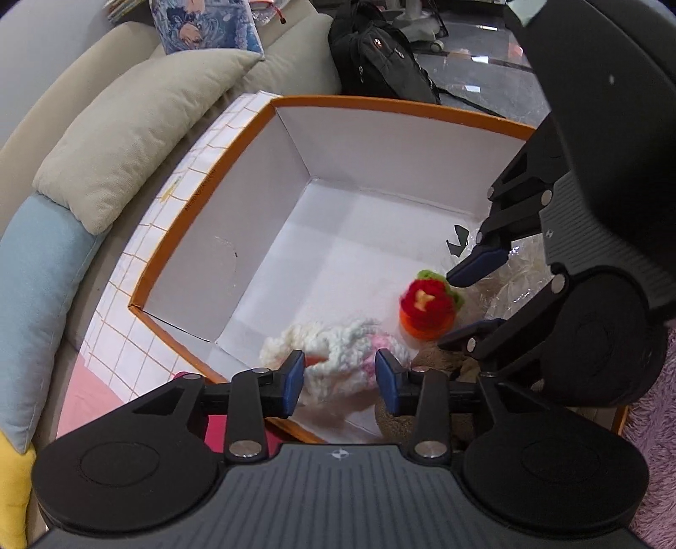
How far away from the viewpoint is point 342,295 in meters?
0.269

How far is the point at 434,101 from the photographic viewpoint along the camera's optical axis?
0.815 meters

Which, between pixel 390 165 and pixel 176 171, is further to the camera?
pixel 176 171

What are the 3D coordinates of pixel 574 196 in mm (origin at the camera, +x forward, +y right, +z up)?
(80, 77, 28)

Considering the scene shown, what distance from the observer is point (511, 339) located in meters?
0.100

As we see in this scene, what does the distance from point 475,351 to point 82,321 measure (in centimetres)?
55.2

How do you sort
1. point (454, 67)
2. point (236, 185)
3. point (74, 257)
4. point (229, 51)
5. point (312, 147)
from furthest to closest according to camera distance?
point (454, 67)
point (229, 51)
point (74, 257)
point (312, 147)
point (236, 185)

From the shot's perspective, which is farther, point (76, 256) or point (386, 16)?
point (386, 16)

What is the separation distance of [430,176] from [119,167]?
43.7cm

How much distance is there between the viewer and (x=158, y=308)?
0.703ft

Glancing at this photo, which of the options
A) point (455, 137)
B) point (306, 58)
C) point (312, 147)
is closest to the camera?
point (455, 137)

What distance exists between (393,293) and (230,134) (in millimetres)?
360

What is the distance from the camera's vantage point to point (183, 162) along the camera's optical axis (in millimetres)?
426

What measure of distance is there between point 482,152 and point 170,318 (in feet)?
0.898

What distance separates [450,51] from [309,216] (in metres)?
1.336

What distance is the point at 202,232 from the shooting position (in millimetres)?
237

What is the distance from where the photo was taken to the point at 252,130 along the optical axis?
0.248 meters

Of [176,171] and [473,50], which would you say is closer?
[176,171]

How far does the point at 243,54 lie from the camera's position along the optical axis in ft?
1.564

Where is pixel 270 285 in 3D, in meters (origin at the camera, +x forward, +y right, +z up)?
(0.292, -0.065, -0.003)

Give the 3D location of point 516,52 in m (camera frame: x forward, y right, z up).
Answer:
(1.023, 0.845, 1.097)

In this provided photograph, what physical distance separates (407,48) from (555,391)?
37.70 inches

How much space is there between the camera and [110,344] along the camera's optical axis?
1.062 ft
